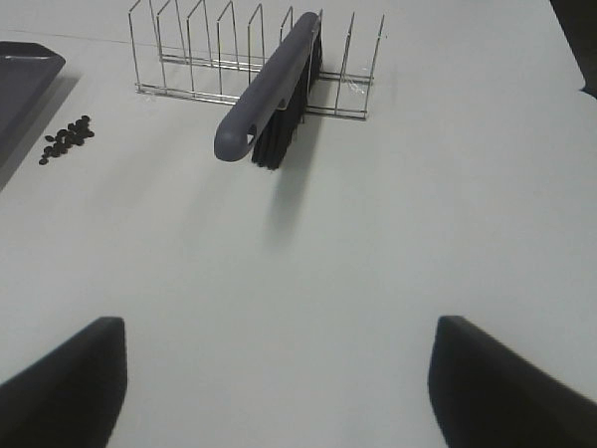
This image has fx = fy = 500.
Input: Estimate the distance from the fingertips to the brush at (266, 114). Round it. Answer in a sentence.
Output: Measured at the fingertips, my distance to the brush at (266, 114) is 33 cm.
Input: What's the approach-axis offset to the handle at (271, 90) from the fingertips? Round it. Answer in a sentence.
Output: To be level with the handle at (271, 90), the gripper must still advance 35 cm.
